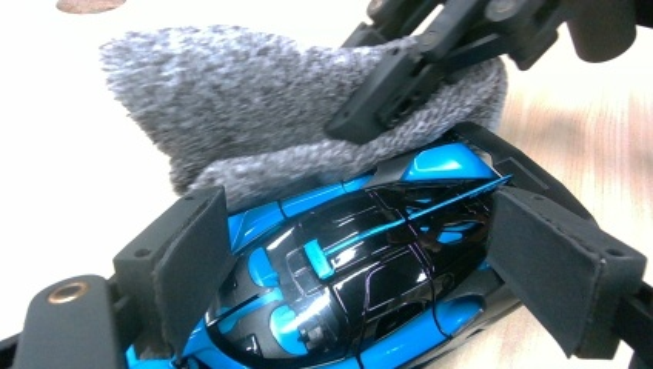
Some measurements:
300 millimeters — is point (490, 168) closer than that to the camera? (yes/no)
yes
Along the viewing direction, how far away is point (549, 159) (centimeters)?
around 17.4 centimeters
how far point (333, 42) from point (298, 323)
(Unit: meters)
around 0.207 meters
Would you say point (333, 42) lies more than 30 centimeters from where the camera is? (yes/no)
no
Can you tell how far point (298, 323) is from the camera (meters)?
around 0.086 meters
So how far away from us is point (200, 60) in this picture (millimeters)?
around 96 millimeters
